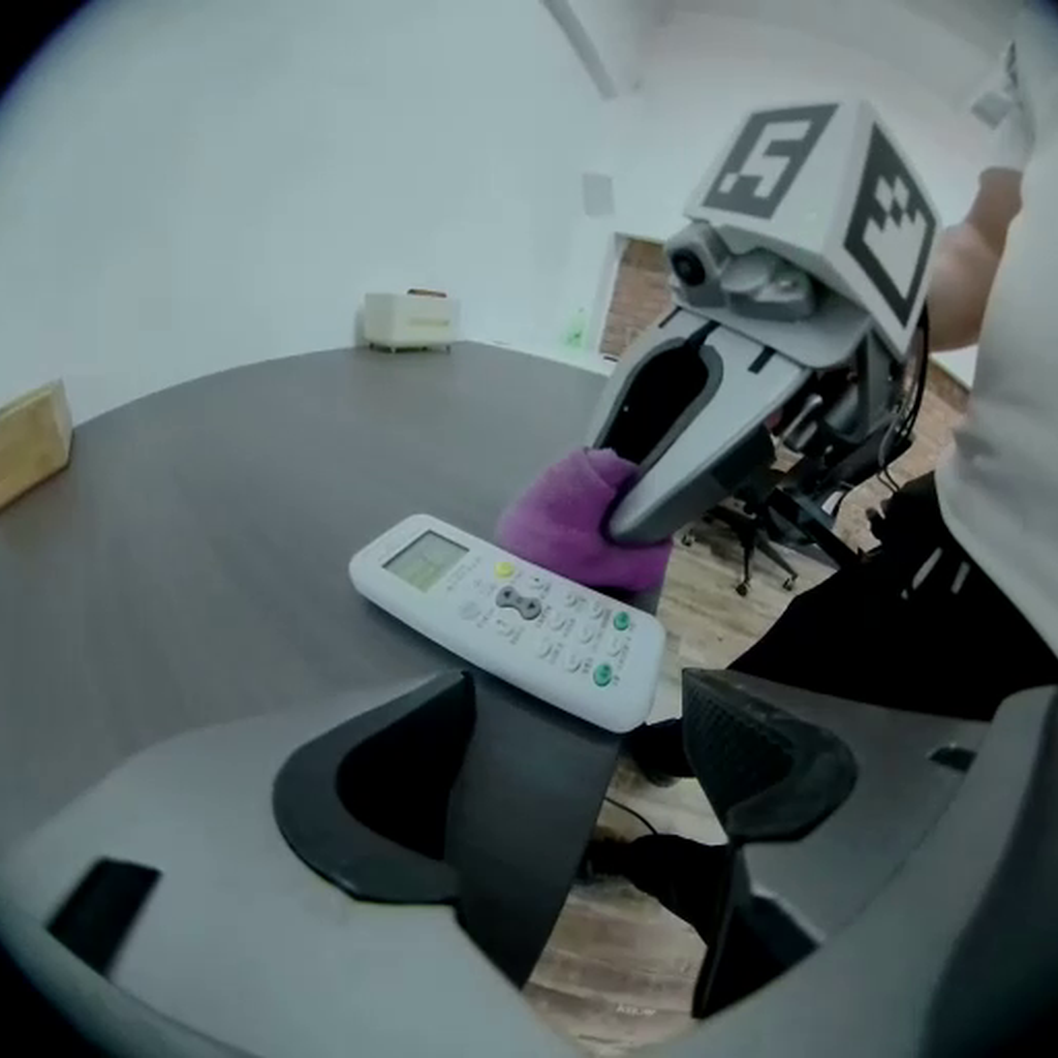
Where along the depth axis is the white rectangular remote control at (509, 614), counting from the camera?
Looks like 116 millimeters.
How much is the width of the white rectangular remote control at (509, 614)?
About 44 millimeters, judging by the image.
